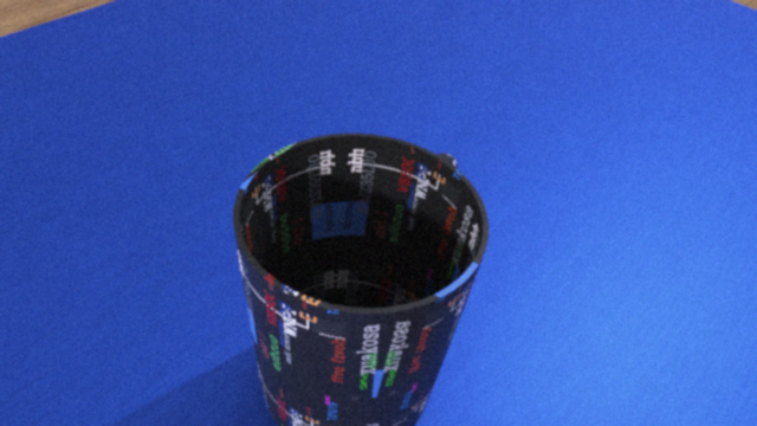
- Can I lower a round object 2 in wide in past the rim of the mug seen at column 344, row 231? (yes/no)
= yes
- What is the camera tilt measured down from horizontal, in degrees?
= 44
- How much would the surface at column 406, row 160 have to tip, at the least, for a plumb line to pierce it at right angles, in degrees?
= 88
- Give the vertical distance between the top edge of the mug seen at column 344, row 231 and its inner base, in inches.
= 5
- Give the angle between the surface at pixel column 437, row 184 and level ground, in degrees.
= 88
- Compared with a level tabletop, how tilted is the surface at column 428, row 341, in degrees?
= 87
